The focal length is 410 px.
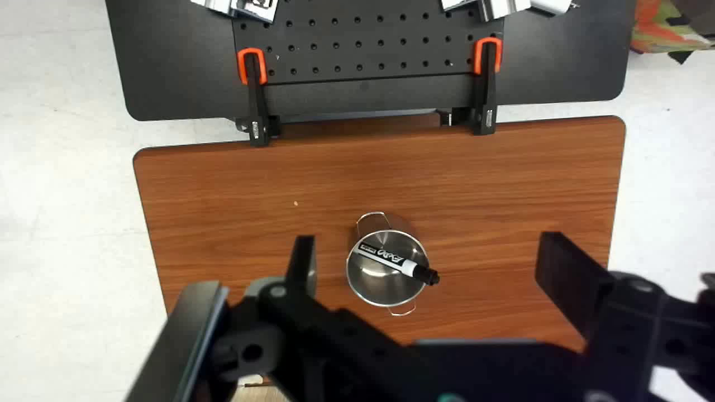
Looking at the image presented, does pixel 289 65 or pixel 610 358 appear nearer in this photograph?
pixel 610 358

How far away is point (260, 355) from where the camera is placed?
0.358 ft

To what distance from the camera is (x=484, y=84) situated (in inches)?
18.60

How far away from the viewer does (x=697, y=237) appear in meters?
1.40

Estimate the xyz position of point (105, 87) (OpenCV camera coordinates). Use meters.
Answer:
(-0.771, -0.351, 1.253)

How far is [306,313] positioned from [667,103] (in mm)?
1544

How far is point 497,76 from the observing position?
1.600 ft

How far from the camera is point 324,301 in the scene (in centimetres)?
56.0

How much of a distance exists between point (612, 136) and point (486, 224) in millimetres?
181

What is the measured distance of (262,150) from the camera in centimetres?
50.0

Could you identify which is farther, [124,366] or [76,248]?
[124,366]

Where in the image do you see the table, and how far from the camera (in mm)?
(531, 167), 504 mm

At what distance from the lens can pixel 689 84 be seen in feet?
4.07

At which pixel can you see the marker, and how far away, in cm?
(397, 263), 48.6 cm

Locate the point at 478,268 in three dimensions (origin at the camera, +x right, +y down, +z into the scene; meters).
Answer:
(0.162, 0.088, 0.545)

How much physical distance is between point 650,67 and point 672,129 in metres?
0.22

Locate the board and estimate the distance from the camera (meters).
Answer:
(391, 53), 0.470 meters

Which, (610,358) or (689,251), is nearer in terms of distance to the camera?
(610,358)

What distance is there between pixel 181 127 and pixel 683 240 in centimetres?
171.5

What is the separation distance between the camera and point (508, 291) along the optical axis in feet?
1.83
